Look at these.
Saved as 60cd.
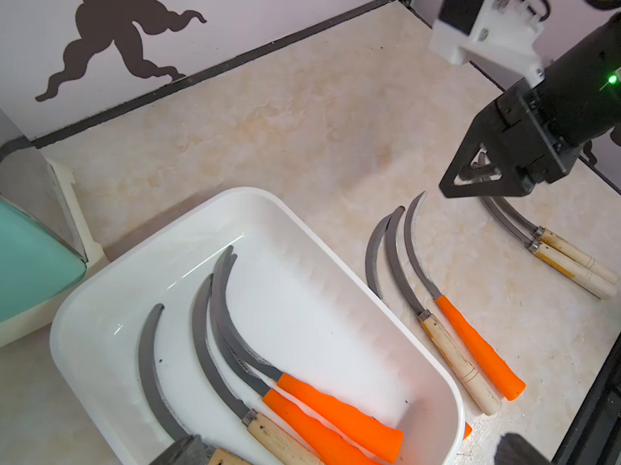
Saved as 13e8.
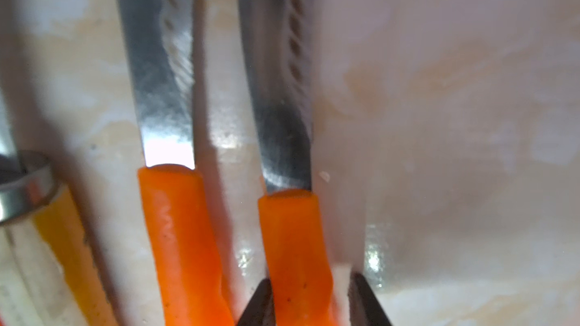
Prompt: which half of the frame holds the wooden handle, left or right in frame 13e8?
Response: Left

